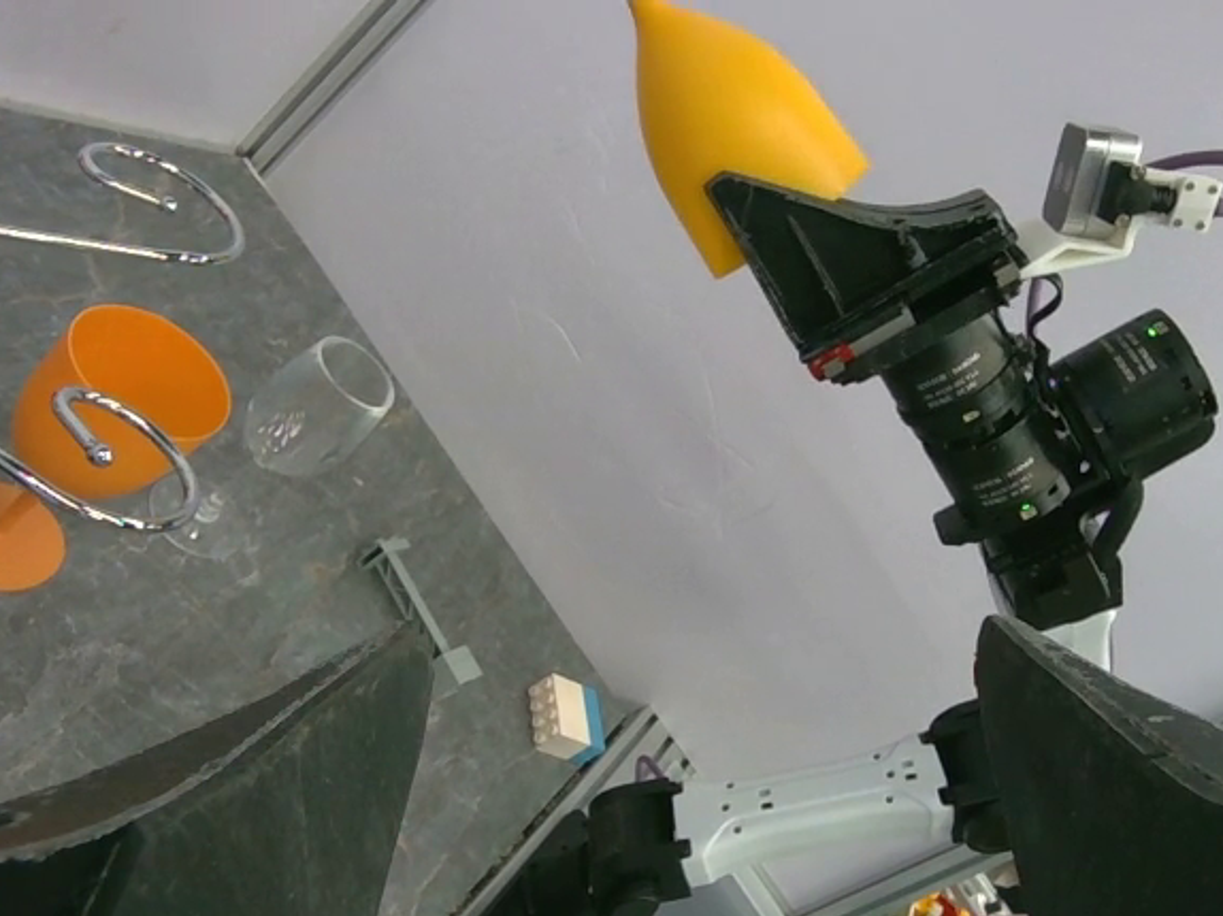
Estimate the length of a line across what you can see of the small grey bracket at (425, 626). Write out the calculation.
Actual size: about 13.3 cm
Edges: (380, 541), (457, 684)
Apparent size = sqrt((457 - 380)^2 + (684 - 541)^2) = 162 px
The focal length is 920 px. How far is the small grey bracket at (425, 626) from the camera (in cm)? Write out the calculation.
Distance from the camera = focal length * actual size / apparent size = 920 * 13.3 / 162 = 75.5 cm
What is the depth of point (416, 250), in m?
0.96
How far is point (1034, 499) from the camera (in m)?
0.42
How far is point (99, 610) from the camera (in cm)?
55.4
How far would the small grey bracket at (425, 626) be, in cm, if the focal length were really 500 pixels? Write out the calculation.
Distance from the camera = focal length * actual size / apparent size = 500 * 13.3 / 162 = 41.0 cm
